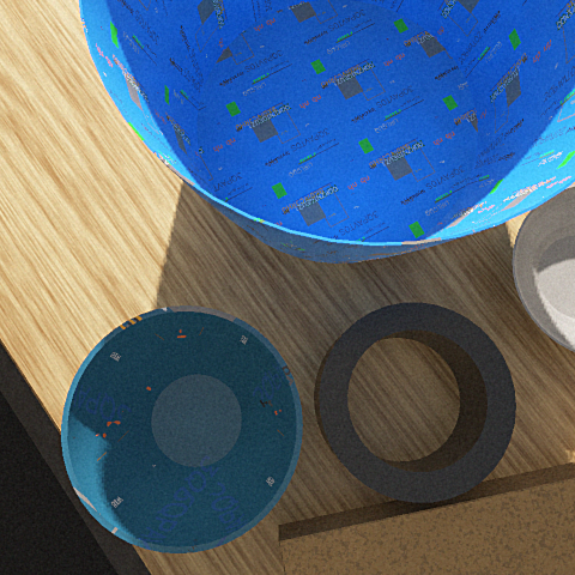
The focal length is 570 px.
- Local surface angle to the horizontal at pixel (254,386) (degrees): 50 degrees
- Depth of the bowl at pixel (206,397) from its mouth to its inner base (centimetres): 5.4 cm
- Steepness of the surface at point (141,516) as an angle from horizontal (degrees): 65 degrees
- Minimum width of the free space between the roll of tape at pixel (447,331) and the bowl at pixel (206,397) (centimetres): 1.1 cm
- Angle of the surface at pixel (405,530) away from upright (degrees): 90 degrees
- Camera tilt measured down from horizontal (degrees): 80 degrees
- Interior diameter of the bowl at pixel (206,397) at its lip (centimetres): 12.0 cm
